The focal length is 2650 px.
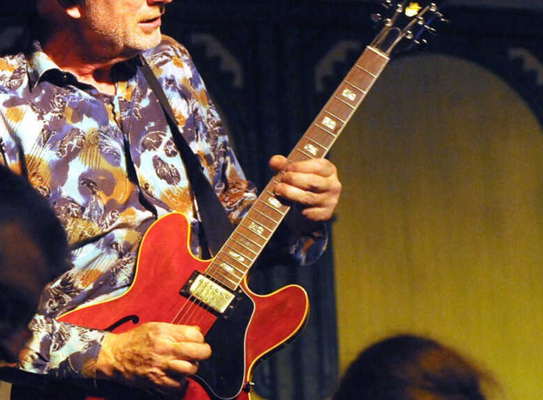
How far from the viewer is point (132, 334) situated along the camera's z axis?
4.88 metres

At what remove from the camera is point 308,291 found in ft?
39.6

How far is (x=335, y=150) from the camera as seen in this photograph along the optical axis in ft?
41.6

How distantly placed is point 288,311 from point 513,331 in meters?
7.52

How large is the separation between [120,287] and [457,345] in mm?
7441

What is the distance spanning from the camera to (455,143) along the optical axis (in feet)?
42.3

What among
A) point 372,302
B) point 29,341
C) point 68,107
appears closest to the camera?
point 29,341

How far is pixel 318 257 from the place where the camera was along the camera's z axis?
17.9ft

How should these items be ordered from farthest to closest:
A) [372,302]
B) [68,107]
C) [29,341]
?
1. [372,302]
2. [68,107]
3. [29,341]

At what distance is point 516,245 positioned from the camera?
42.1 feet

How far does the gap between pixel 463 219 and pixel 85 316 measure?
788cm

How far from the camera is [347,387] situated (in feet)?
13.1

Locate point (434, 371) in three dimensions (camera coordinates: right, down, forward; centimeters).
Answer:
(24, 25, 390)

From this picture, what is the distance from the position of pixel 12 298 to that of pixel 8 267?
0.04 meters

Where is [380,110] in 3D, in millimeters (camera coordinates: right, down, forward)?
(529, -434, 12818)

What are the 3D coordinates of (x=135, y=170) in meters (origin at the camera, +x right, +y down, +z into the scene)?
(-0.27, -0.06, 5.30)

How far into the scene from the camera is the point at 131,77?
554cm

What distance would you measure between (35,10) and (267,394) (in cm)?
649

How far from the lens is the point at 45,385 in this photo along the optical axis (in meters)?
4.89

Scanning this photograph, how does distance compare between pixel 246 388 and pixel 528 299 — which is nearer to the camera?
pixel 246 388

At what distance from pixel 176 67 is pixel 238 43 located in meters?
6.75

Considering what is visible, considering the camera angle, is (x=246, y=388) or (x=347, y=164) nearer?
(x=246, y=388)

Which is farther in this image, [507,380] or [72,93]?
[507,380]
